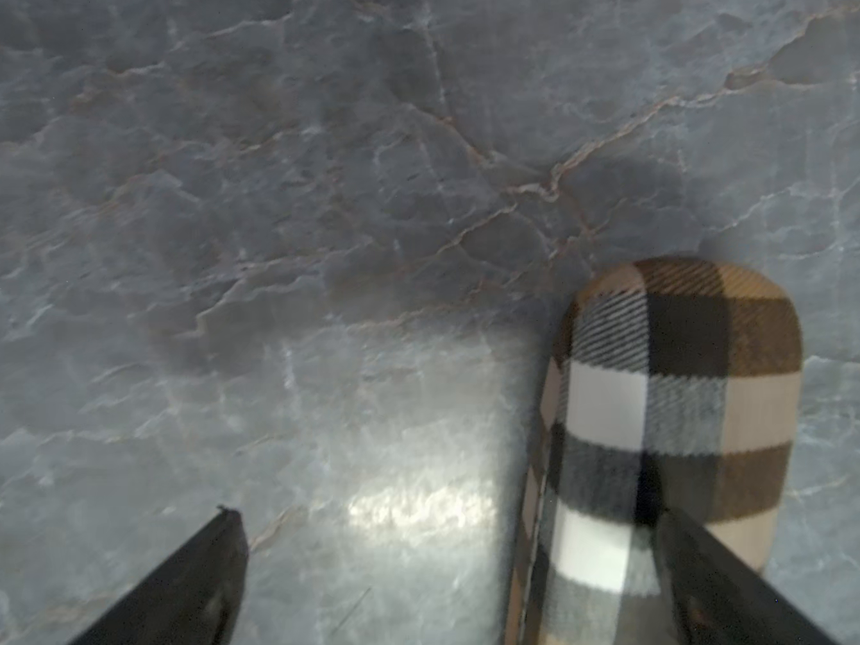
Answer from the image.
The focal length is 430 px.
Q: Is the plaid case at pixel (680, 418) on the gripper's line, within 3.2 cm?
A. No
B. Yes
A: A
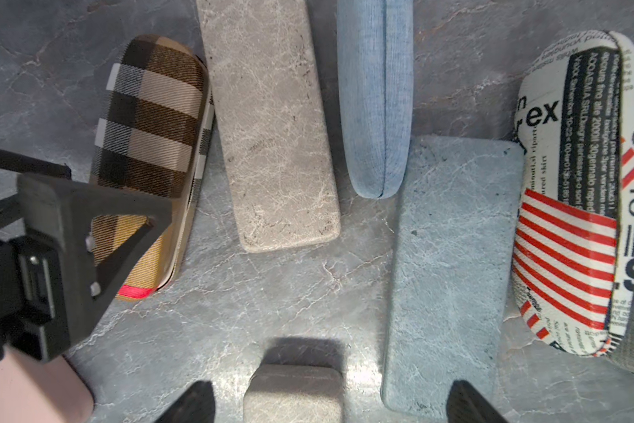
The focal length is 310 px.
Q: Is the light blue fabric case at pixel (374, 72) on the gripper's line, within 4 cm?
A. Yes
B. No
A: B
